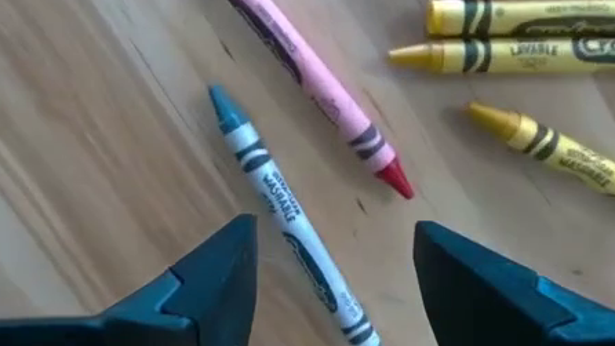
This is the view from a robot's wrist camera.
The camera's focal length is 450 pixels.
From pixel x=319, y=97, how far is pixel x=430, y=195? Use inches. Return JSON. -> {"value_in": 1.7}
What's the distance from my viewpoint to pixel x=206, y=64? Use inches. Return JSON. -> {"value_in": 4.8}
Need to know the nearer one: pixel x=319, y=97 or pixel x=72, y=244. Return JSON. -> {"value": "pixel x=319, y=97"}
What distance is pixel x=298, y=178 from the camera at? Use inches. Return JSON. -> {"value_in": 5.1}
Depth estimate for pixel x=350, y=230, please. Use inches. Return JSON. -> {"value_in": 5.2}
